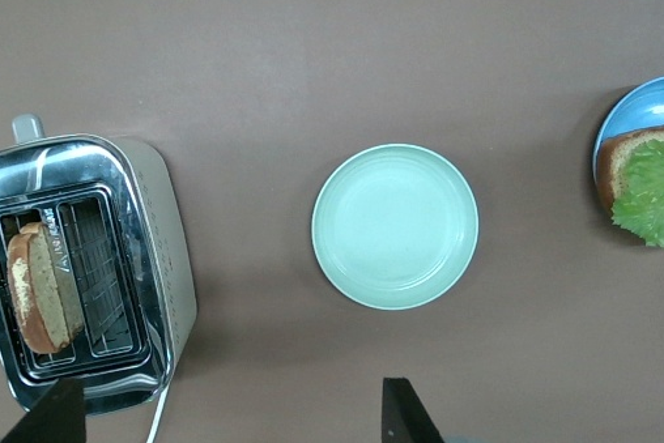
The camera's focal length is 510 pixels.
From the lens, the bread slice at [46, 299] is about 40.5 centimeters away.
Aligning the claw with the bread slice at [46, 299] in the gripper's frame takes 16.7 centimeters to the left and 4.1 centimeters down.
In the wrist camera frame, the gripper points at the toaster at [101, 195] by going up.
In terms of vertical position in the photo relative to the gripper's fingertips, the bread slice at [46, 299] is further up.
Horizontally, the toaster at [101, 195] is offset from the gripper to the left.
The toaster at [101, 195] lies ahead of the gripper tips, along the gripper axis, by 27.0 centimeters.
